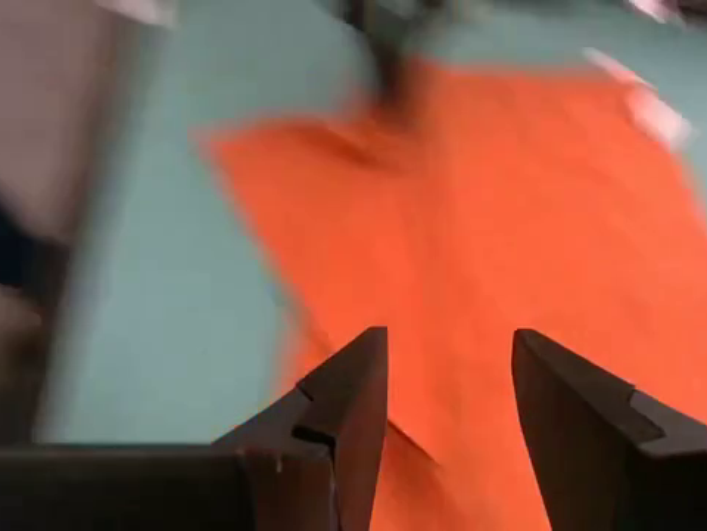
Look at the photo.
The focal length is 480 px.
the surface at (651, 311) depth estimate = 327 millimeters
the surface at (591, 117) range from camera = 394 millimeters
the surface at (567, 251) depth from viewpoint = 332 millimeters
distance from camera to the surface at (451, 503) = 253 millimeters
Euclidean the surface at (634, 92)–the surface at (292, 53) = 314 millimeters
